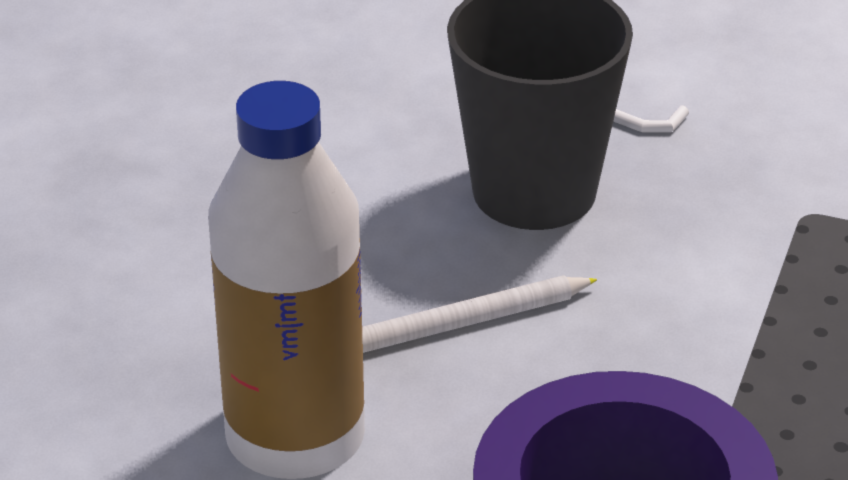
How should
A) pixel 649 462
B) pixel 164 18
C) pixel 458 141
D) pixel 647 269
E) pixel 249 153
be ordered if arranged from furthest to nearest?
pixel 164 18, pixel 458 141, pixel 647 269, pixel 649 462, pixel 249 153

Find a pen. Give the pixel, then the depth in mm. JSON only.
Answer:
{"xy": [471, 311], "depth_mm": 978}

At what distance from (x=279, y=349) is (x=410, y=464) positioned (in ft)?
0.27

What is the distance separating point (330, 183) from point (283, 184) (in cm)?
2.0

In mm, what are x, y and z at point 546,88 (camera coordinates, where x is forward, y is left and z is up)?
(971, -51, 63)

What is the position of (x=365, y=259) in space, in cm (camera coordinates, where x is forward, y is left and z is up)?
(101.8, 2.5, -0.8)

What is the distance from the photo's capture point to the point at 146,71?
112.8 cm

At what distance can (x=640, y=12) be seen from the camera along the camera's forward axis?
1.17m

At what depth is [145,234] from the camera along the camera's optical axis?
3.386ft

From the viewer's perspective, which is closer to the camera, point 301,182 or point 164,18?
point 301,182

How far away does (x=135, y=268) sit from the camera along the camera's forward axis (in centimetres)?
101.4

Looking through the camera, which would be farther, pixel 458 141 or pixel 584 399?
pixel 458 141

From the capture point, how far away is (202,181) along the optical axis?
1061 millimetres

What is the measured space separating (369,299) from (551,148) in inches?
3.95

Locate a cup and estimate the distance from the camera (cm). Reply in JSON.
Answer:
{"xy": [537, 122], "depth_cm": 98.5}

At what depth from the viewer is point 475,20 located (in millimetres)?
1024

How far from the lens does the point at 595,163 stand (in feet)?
3.35

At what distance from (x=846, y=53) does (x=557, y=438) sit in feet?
1.12

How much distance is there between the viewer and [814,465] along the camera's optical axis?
36.19 inches
